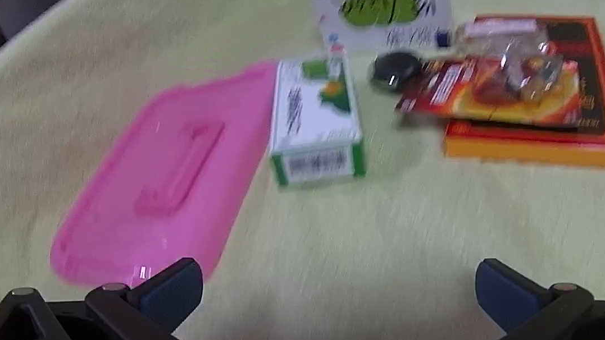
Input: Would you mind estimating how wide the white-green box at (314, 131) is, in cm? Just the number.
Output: 5.6
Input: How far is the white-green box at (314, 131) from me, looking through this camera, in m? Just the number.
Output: 0.257
